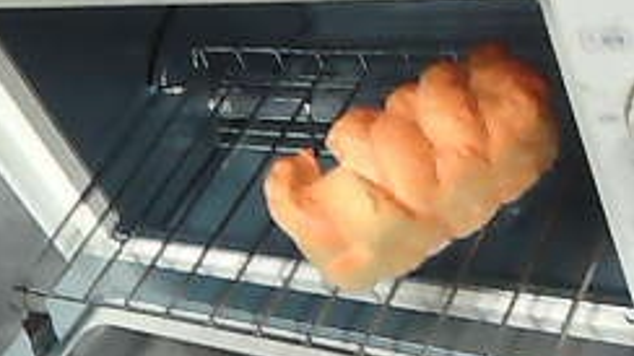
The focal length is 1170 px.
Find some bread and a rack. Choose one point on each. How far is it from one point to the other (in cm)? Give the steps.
Bread: pixel (463, 139), depth ≈ 39.5 cm
Rack: pixel (167, 235), depth ≈ 55.0 cm
Difference in the image plane ≈ 11.5 cm
Depth difference = 55.0 - 39.5 = 15.5 cm
Distance = √(difference in the image plane² + depth difference²) = √(11.5² + 15.5²) = 19.3 cm
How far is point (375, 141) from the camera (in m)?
0.404
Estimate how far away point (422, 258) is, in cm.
41.4
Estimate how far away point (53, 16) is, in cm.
52.0
